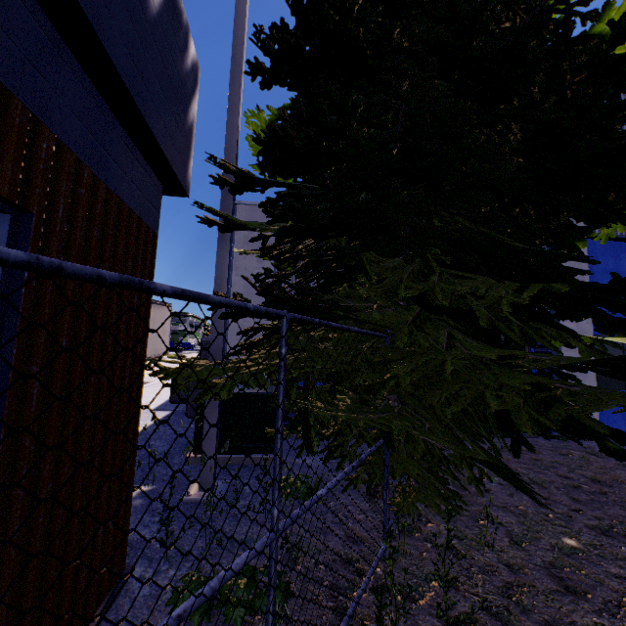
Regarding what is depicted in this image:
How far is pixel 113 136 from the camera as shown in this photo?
2150 millimetres

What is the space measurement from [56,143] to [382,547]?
3.95 meters

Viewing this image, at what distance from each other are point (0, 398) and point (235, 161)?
13.2 feet

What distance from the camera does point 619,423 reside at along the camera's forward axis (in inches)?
311

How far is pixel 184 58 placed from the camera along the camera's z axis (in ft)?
9.57

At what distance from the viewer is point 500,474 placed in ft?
5.41

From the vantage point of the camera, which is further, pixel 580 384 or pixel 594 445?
pixel 594 445

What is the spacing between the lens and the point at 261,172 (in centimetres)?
555

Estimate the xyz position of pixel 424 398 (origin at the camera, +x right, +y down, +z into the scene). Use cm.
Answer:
(88, 68, 247)

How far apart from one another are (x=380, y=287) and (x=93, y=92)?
2.63 meters

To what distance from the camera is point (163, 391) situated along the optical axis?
455 inches

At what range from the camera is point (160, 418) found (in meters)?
8.00

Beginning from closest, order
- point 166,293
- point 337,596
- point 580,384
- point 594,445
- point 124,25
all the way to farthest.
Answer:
point 166,293 → point 124,25 → point 580,384 → point 337,596 → point 594,445

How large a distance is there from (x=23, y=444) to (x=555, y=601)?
13.0 feet

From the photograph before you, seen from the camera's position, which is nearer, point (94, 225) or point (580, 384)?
point (94, 225)

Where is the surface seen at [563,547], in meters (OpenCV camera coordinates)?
(2.66, 2.49, 3.32)

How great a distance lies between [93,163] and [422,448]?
3927 millimetres

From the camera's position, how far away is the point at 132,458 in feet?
8.87

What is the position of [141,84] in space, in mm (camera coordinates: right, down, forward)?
(-1145, -1524, 2088)

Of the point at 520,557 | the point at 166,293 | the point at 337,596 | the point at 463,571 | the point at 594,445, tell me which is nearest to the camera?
the point at 166,293

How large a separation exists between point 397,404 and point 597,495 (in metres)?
4.78

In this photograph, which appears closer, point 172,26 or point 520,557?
point 172,26

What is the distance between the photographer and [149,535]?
125 inches
